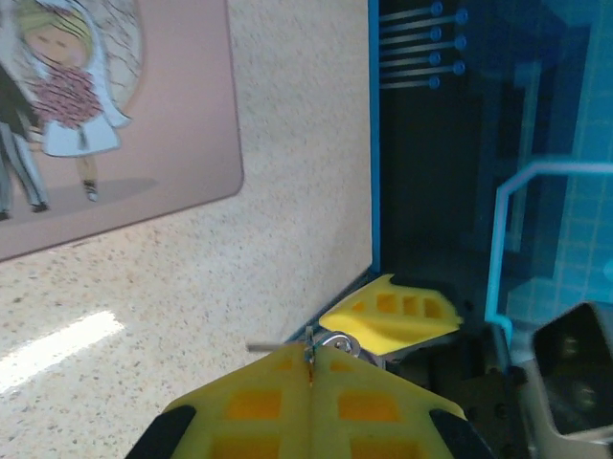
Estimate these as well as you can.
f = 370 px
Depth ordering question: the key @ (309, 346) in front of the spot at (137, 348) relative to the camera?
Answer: Yep
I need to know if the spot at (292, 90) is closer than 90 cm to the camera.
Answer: Yep
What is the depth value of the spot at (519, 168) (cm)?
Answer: Approximately 58.6 cm
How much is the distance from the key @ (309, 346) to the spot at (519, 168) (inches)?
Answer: Approximately 24.2 in
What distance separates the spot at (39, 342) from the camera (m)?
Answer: Approximately 0.246 m
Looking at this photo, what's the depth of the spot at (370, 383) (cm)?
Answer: Approximately 7.0 cm
